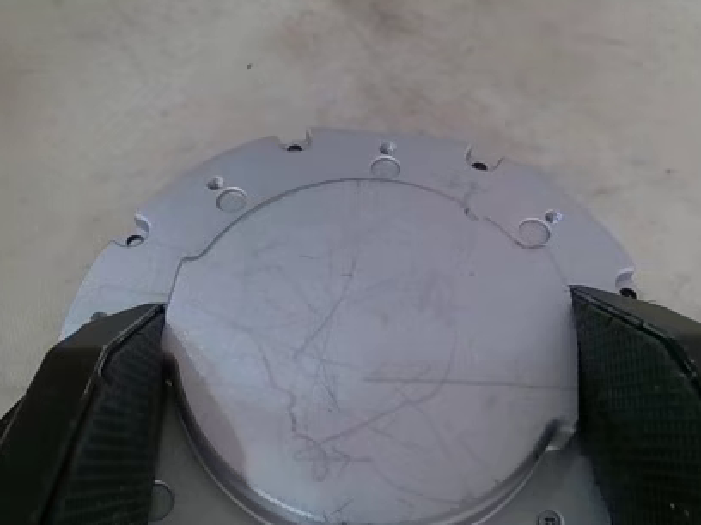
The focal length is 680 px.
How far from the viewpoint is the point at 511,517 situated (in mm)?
88

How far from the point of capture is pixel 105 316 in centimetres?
9.6

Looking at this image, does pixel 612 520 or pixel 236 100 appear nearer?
pixel 612 520

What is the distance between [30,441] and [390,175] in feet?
0.227

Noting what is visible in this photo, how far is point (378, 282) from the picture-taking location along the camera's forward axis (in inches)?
3.91

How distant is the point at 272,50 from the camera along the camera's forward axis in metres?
0.170

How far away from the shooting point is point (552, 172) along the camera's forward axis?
0.511ft

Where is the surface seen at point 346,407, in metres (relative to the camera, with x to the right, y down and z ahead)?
(-0.001, 0.019, 0.089)

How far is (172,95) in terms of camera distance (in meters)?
0.160

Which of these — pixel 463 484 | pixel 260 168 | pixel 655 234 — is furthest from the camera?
pixel 655 234

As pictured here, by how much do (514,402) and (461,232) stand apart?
0.090ft

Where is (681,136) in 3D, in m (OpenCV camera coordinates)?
(0.077, -0.029, 0.163)

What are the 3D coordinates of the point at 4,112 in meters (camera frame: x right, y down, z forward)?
(-0.081, -0.035, 0.153)

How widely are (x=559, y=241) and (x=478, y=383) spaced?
0.097 feet

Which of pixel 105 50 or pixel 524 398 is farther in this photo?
pixel 105 50

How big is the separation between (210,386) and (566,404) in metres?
0.048

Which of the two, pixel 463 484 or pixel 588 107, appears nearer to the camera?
pixel 463 484

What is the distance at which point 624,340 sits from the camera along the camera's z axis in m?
0.085

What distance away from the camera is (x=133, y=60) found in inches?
6.49

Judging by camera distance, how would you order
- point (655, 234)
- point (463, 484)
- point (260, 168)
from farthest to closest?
point (655, 234) > point (260, 168) > point (463, 484)

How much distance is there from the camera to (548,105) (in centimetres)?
16.6

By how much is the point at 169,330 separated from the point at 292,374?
0.062 feet
